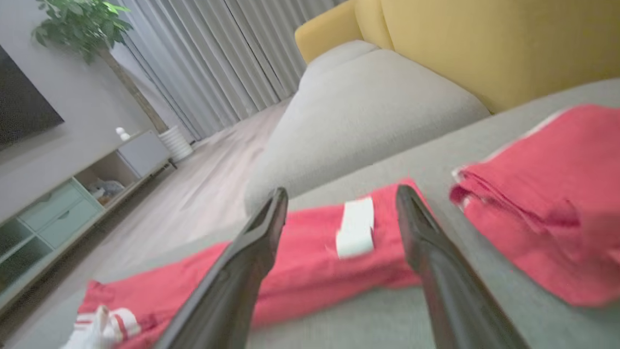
Input: With the gripper opened to 4 cm, will the label fit between the fingers?
Options: No | Yes
Output: Yes
